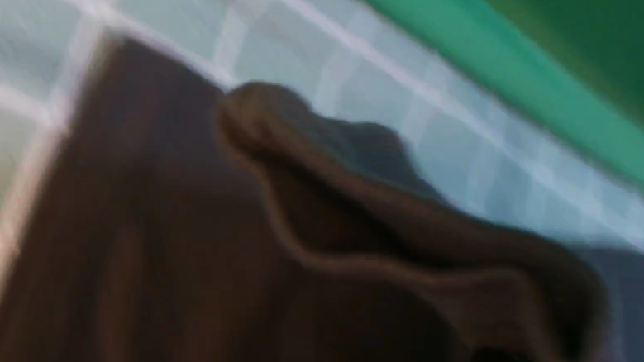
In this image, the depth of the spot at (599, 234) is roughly 41.3 cm.
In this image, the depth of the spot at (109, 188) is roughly 22.5 cm.
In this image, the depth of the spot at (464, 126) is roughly 34.2 cm.
